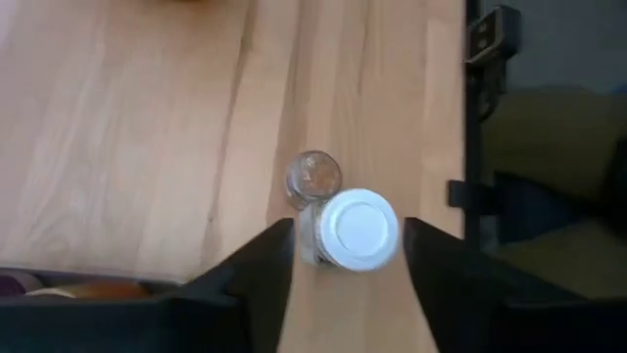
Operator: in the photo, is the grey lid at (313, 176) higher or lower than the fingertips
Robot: higher
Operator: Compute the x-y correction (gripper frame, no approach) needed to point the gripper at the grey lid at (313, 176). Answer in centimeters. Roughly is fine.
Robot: left by 1 centimeter, down by 2 centimeters
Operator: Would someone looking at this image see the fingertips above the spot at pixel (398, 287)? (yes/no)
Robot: yes
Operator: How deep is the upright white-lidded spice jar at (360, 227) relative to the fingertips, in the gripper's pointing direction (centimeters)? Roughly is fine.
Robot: approx. 6 centimeters
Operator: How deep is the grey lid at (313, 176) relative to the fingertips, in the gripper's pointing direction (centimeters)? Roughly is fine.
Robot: approx. 12 centimeters
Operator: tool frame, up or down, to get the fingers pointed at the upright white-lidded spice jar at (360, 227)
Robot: down
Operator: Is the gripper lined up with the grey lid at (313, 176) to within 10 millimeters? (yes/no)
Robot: no
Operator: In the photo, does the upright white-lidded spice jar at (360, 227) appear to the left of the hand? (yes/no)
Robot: no
